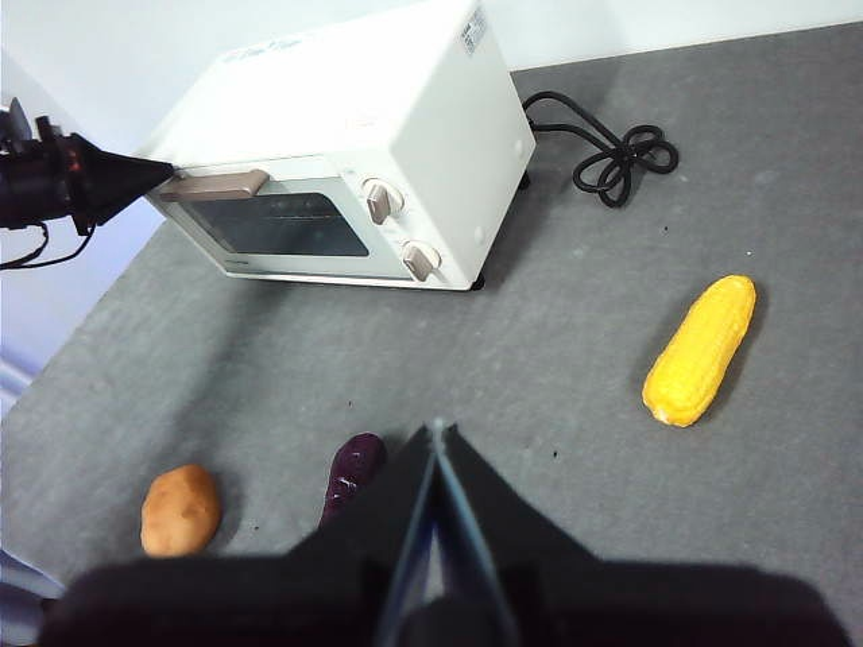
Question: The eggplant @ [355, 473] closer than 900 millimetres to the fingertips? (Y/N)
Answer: Y

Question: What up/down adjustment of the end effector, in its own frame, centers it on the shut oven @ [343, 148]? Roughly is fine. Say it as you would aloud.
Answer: up: twenty-seven millimetres

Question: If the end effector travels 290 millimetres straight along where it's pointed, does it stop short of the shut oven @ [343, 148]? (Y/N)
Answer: Y

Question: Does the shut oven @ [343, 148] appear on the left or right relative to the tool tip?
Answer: left

